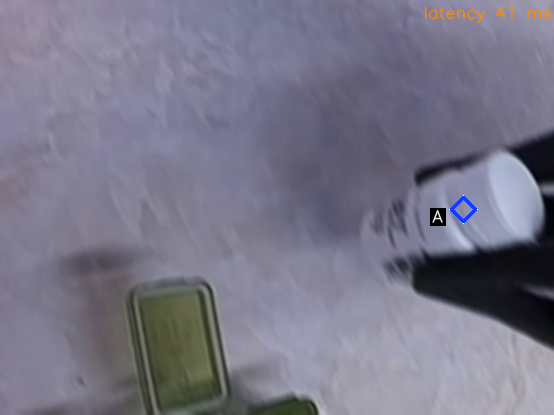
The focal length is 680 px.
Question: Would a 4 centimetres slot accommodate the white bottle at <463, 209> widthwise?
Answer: yes

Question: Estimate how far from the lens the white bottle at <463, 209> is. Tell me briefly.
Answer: Roughly 21.0 centimetres.

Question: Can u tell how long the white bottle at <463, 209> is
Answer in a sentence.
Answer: It's about 6.5 centimetres long.

